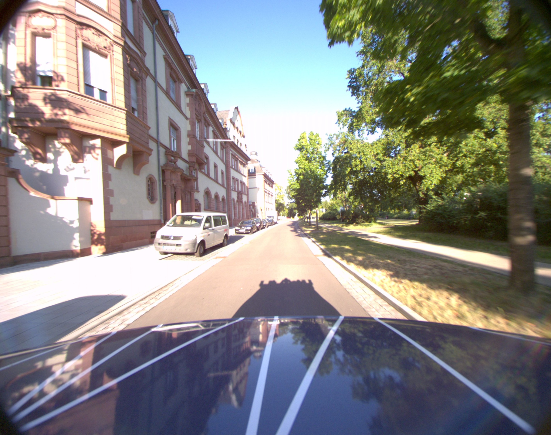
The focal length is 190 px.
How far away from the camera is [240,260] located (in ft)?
27.1

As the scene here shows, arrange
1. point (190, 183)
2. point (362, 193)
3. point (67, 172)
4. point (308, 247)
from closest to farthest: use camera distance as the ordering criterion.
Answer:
point (67, 172) < point (308, 247) < point (190, 183) < point (362, 193)

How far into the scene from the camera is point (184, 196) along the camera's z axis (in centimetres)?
1668

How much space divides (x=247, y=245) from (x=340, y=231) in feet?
59.6

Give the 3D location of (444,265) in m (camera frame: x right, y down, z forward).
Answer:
(6.60, 1.82, 7.61)

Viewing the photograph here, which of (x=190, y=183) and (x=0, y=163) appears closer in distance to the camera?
(x=0, y=163)

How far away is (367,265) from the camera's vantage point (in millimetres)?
8547

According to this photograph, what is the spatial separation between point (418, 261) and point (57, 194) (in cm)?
1572

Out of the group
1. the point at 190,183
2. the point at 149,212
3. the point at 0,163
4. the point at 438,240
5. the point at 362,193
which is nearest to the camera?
the point at 0,163

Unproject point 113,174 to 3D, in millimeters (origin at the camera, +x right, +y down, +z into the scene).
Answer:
(-7803, -2160, 9254)

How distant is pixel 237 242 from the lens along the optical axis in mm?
14152

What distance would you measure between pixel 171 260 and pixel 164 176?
751 centimetres

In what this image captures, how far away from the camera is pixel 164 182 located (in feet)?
44.1

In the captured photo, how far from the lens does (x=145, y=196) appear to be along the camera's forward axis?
1154cm

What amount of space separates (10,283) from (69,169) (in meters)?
4.93

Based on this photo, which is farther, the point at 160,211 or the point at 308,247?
the point at 308,247

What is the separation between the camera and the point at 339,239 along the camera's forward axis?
1795cm

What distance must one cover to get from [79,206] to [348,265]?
11.7m

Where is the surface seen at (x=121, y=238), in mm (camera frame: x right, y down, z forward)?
(-7663, 913, 9588)

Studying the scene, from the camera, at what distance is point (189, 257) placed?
7803mm

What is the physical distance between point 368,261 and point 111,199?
1242 cm

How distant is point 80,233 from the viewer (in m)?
8.05

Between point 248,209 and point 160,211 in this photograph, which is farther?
point 248,209
